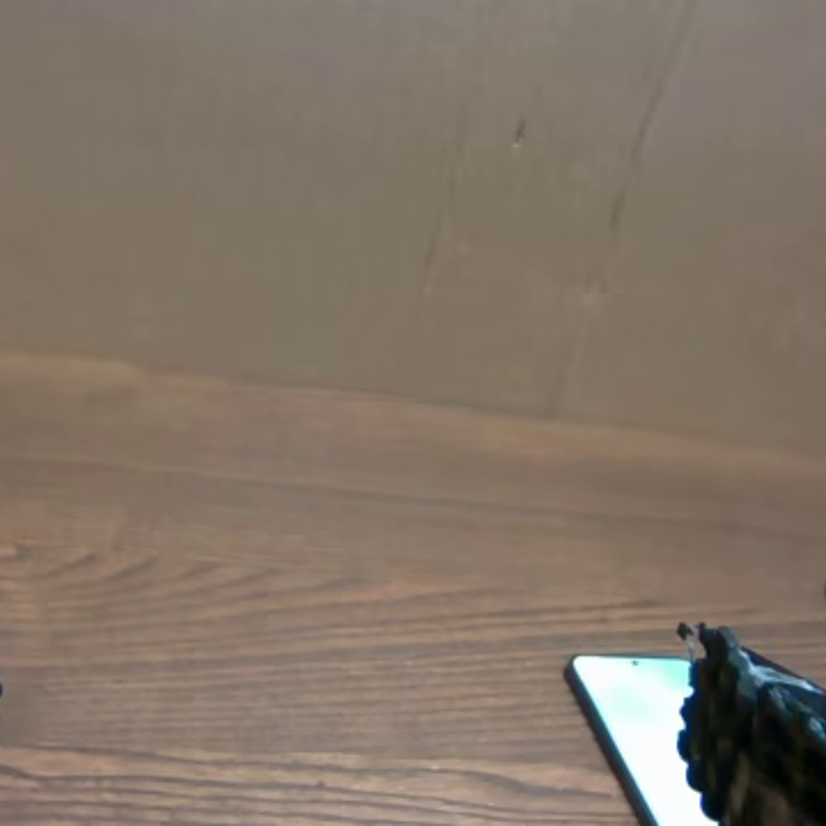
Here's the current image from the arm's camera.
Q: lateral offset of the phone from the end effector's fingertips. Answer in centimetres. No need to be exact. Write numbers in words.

Fourteen centimetres to the right

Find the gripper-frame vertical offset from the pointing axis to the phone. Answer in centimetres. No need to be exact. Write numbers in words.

Twenty-one centimetres down

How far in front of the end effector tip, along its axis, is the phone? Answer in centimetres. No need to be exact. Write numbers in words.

Twenty centimetres

